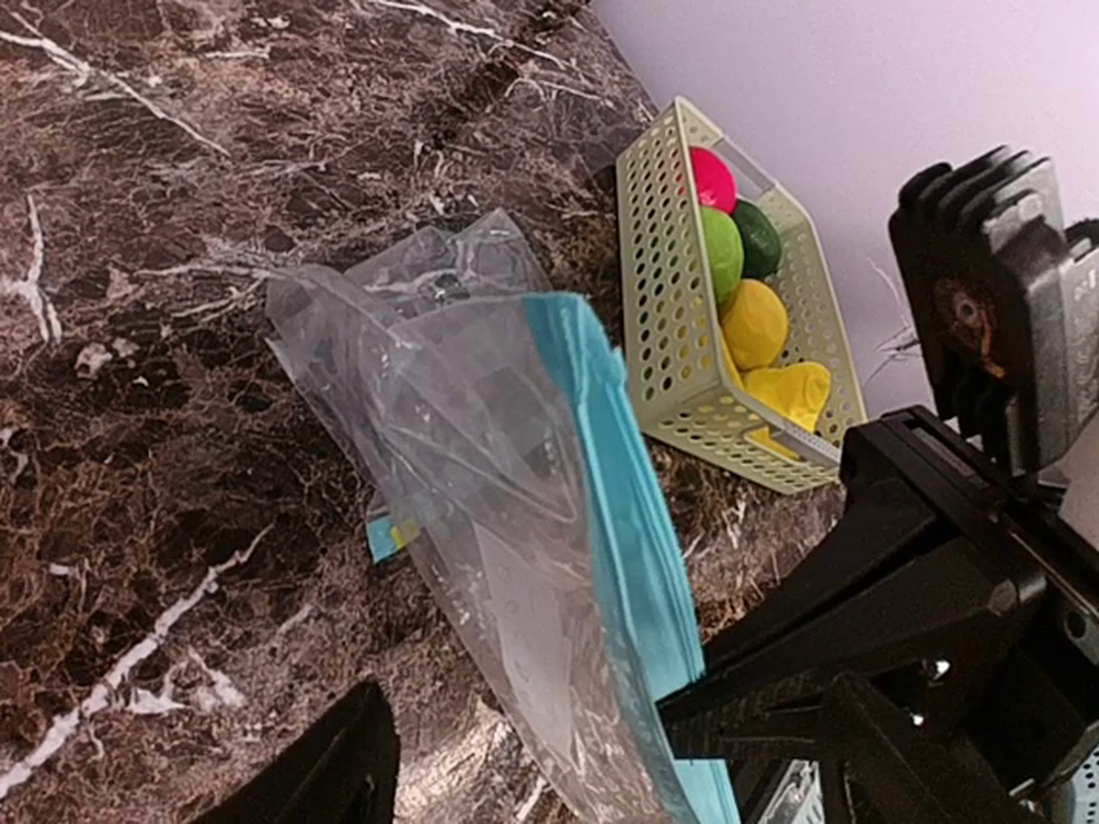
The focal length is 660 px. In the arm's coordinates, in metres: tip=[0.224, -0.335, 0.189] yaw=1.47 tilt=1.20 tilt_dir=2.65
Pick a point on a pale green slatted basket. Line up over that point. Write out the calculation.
Pale green slatted basket: at (670, 317)
Going straight down, the gripper lands at: (271, 722)
Gap right in the picture ≈ 0.179 m
Gap up in the picture ≈ 0.258 m
Picture right, in the arm's axes = (cos(yaw), sin(yaw)) = (cos(1.47), sin(1.47)) = (0.101, 0.995)
Picture up, in the arm's axes = (-sin(yaw), cos(yaw)) = (-0.995, 0.101)
Move = gap right · picture right + gap up · picture up = 0.179 · (0.101, 0.995) + 0.258 · (-0.995, 0.101) = (-0.239, 0.204) m
New position = tip + move = (0.224, -0.335) + (-0.239, 0.204) = (-0.015, -0.131) m
Length of the move = √((-0.239)² + 0.204²) = 0.314 m
Lined up before moving (within 0.02 m)? 0.314 ≥ 0.02, so no
